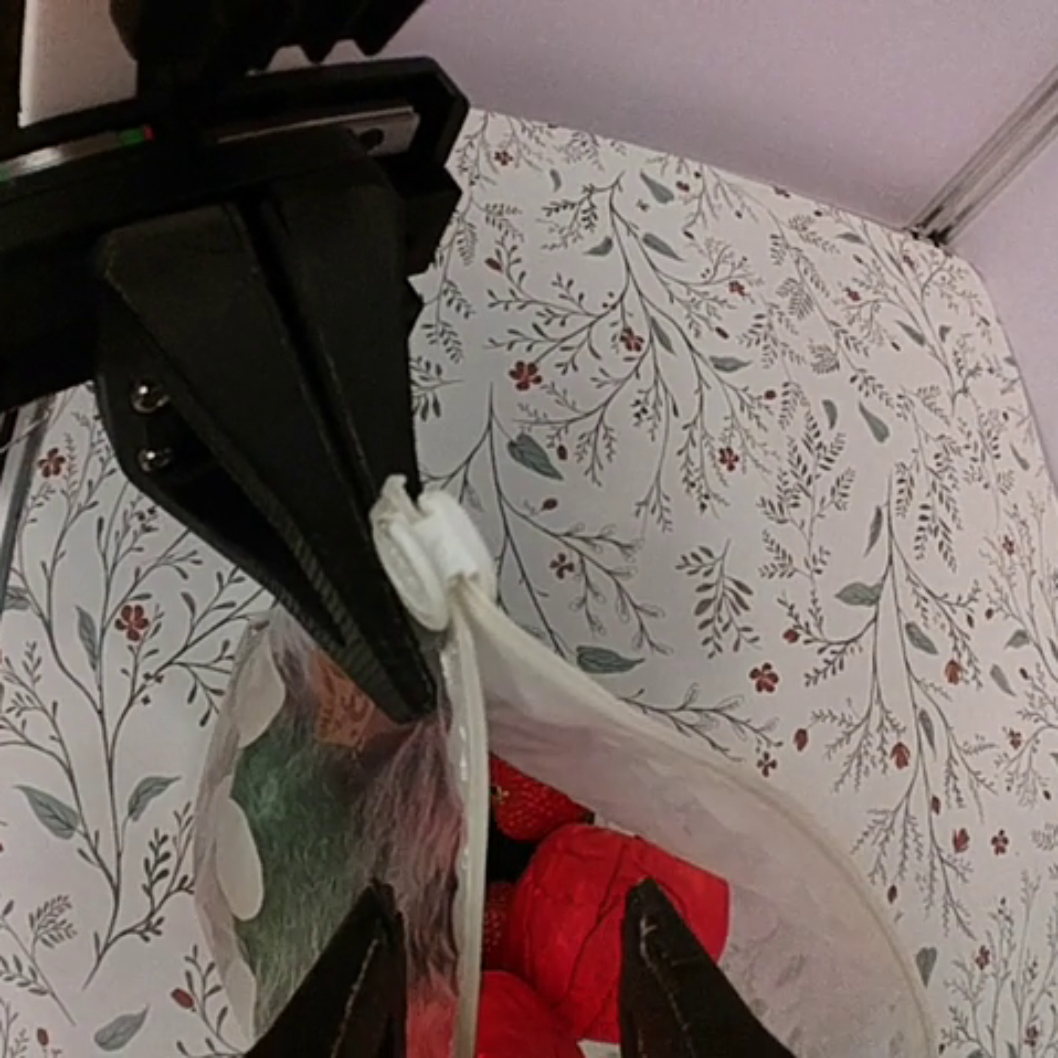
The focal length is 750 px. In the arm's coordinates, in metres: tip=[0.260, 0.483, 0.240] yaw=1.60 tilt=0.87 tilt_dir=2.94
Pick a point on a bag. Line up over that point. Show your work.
Bag: pixel (328, 800)
Going straight down, the gripper lands at: (373, 851)
Error right in the image ≈ -0.024 m
Error up in the image ≈ 0.017 m
Image right, in the arm's axes = (cos(yaw), sin(yaw)) = (cos(1.60), sin(1.60)) = (-0.029, 1.000)
Image up, in the arm's axes = (-sin(yaw), cos(yaw)) = (-1.000, -0.029)
Move = error right × image right + error up × image up = -0.024 × (-0.029, 1.000) + 0.017 × (-1.000, -0.029) = (-0.016, -0.024) m
New position = tip + move = (0.260, 0.483) + (-0.016, -0.024) = (0.244, 0.459) m
Distance to move = √((-0.016)² + (-0.024)²) = 0.029 m
Lined up before moving (within 0.02 m)? 0.029 ≥ 0.02, so no
